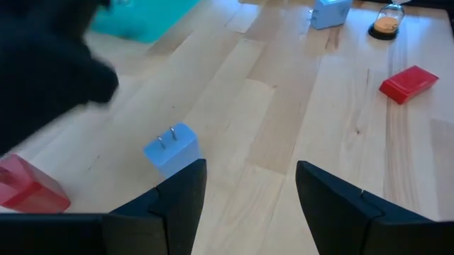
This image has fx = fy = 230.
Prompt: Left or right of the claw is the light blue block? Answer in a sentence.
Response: From the hand's current position, the light blue block is to the left.

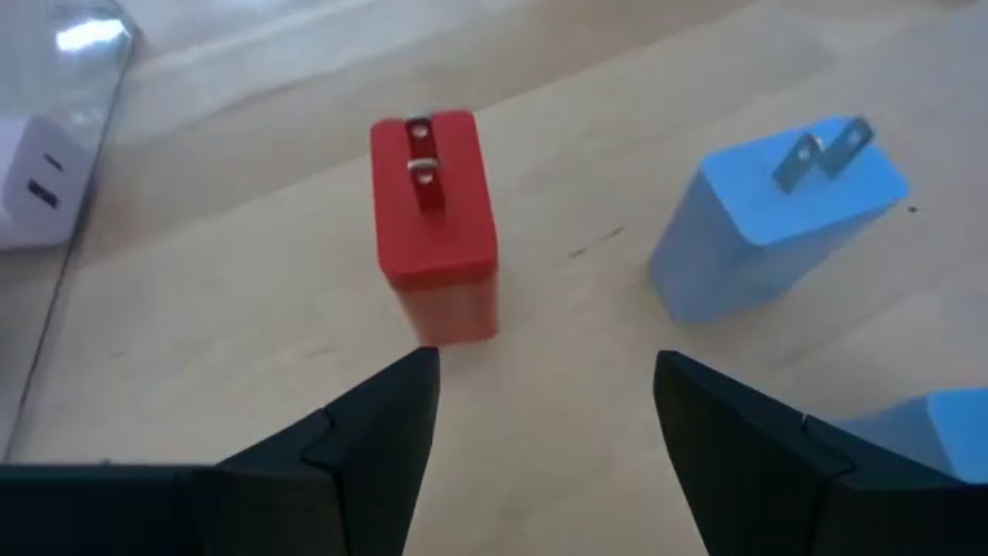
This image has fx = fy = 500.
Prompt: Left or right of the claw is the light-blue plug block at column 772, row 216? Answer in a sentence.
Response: From the hand's current position, the light-blue plug block at column 772, row 216 is to the right.

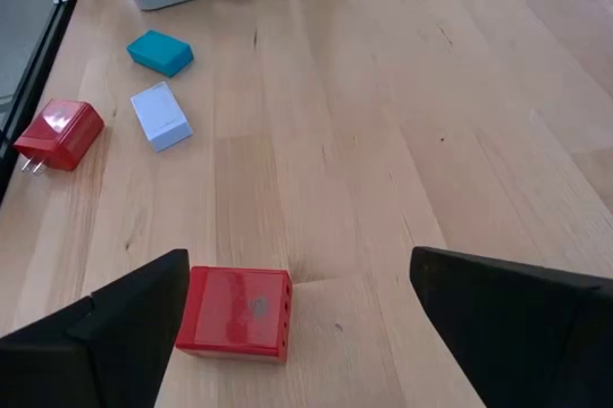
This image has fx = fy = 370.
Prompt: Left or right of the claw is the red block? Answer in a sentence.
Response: From the hand's current position, the red block is to the left.

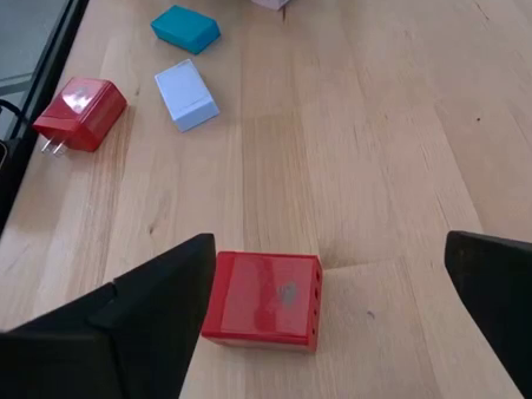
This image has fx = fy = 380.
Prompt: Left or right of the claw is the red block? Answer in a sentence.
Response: From the hand's current position, the red block is to the left.

